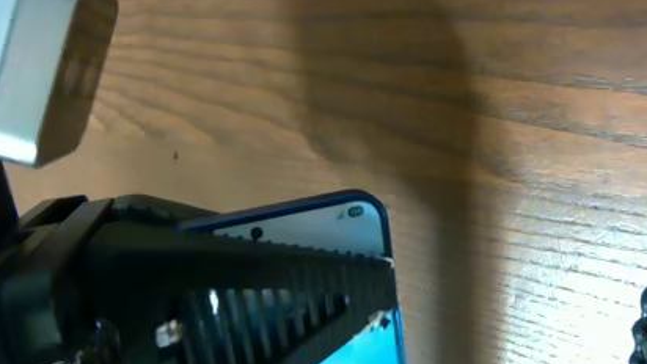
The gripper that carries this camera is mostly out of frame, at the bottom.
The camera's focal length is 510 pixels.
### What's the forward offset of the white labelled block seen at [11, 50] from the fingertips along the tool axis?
2.9 cm

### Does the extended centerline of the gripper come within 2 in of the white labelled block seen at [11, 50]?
nope

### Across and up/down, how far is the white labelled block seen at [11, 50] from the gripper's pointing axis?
left by 7.1 cm / up by 5.2 cm

